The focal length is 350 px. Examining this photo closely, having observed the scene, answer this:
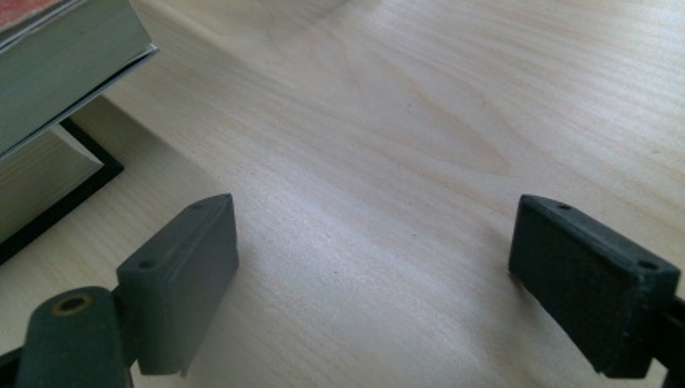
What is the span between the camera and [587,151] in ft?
0.395

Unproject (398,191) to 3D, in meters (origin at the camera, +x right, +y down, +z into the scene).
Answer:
(0.018, -0.001, 0.113)

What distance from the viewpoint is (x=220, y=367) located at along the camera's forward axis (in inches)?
3.52

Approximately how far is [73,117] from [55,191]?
0.037 m

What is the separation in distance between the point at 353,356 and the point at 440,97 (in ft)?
0.313

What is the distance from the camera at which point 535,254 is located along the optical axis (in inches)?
3.18

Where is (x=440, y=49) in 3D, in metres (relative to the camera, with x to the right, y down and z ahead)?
(0.041, -0.060, 0.146)

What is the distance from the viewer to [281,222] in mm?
109

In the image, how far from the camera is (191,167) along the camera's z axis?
11.9cm

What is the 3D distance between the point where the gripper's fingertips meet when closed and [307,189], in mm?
21

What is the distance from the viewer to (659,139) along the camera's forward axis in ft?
0.402

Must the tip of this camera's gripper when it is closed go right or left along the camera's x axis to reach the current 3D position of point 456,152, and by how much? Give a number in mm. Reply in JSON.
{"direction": "right", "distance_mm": 31}

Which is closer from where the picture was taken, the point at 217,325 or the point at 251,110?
the point at 217,325

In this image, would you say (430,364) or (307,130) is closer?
(430,364)

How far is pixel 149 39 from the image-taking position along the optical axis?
0.090m

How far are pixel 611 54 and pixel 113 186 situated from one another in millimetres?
197

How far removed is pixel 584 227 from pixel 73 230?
13.7 cm

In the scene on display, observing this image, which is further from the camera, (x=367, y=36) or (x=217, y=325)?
(x=367, y=36)

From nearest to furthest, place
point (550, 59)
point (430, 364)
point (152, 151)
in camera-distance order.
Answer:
point (430, 364)
point (152, 151)
point (550, 59)

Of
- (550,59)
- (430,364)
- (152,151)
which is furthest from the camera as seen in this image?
(550,59)

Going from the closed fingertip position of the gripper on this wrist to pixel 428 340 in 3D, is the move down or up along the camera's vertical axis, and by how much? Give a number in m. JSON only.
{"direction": "down", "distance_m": 0.032}

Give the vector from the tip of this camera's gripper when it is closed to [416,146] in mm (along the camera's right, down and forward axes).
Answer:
(17, -23, 10)

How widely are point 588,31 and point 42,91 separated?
0.193 metres

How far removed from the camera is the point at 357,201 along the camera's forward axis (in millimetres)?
112

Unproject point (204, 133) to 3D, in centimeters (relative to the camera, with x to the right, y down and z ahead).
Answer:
(-4.9, -2.2, 12.6)

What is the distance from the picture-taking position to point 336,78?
5.44 inches

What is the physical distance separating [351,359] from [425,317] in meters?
0.023
